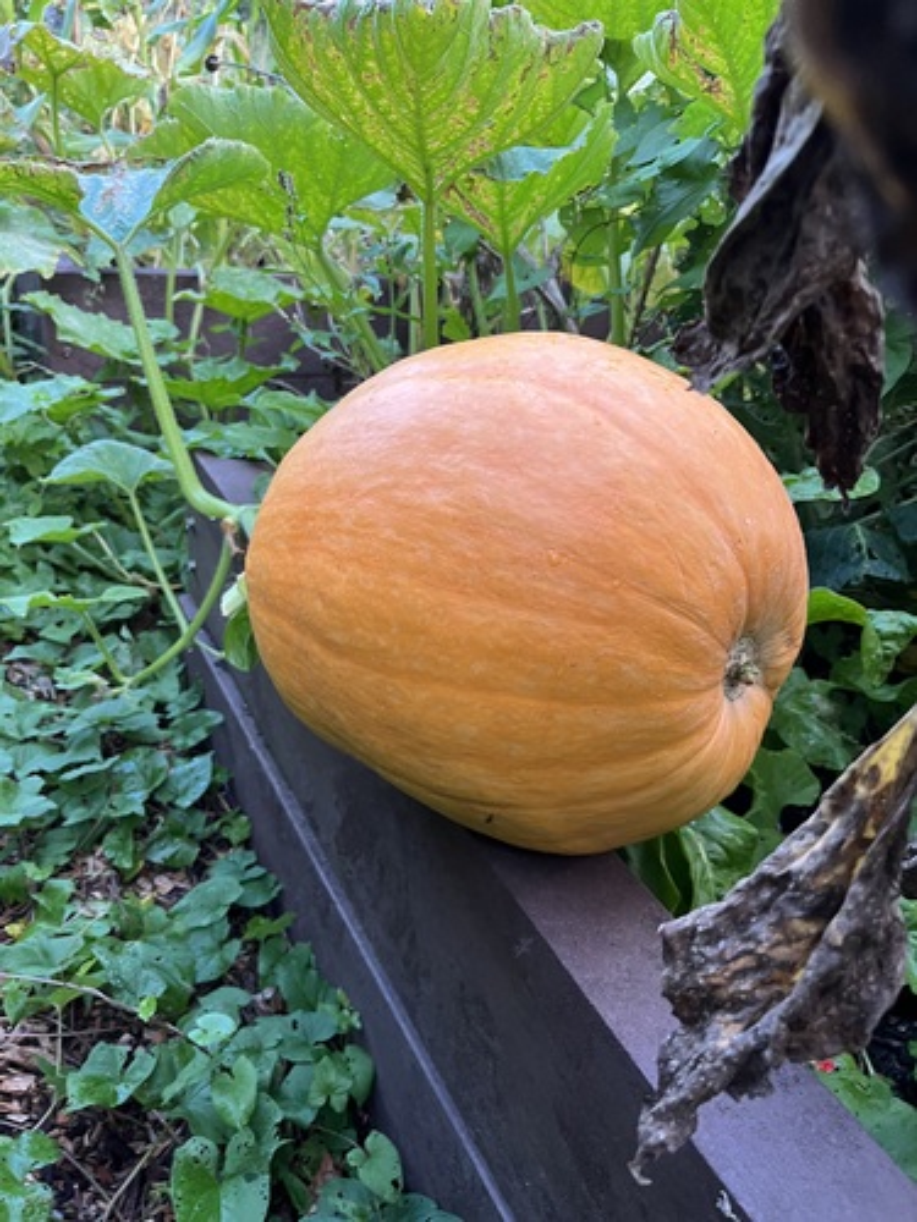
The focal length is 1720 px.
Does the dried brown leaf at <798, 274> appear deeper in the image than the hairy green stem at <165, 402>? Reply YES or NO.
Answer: NO
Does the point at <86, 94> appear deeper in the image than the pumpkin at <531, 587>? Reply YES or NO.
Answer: YES
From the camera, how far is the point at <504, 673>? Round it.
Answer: It's roughly 111 centimeters from the lens.
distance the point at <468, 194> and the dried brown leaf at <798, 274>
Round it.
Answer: It comes to 69 centimeters.
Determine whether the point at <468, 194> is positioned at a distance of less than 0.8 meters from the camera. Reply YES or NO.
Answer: NO
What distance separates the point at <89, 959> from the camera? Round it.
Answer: Estimated at 148 centimeters.
